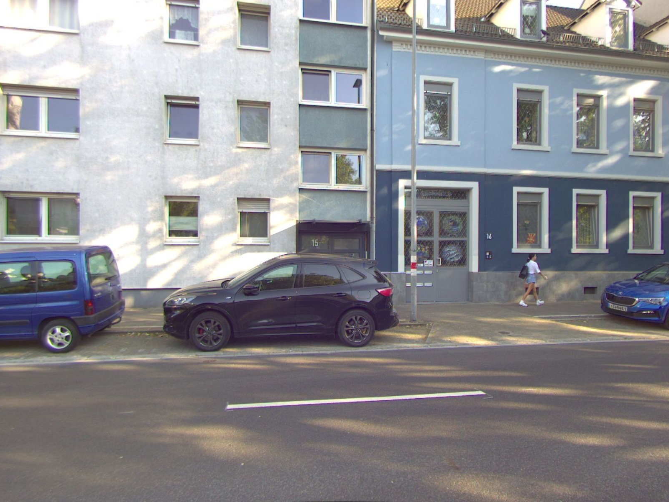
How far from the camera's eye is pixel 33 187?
11271mm

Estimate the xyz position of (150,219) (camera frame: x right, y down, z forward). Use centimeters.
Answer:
(-517, -86, 1173)

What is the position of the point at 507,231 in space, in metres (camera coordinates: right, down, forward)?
(5.77, -0.62, 13.56)

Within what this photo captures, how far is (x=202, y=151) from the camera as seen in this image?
39.2 ft

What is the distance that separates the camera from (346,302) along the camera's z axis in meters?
7.71

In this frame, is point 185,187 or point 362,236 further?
point 362,236

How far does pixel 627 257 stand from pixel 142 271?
16103 mm

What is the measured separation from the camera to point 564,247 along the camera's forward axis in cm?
1396

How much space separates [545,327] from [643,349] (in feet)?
7.15

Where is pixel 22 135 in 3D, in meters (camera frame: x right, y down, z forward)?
(-8.33, -2.97, 11.22)

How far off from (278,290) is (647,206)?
572 inches

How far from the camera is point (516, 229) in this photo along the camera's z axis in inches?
550

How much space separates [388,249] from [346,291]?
5.40 m

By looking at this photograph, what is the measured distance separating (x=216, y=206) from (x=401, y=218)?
5679 mm

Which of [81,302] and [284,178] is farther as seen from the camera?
[284,178]

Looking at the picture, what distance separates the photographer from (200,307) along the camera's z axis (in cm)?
768

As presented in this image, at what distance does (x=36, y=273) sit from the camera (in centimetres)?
857

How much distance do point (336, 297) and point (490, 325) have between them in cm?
390

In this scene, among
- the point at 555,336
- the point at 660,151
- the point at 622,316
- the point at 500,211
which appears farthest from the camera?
the point at 660,151

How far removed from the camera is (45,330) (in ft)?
23.9

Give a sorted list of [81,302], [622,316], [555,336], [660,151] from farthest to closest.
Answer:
[660,151] → [622,316] → [555,336] → [81,302]

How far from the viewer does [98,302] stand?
7.78 meters
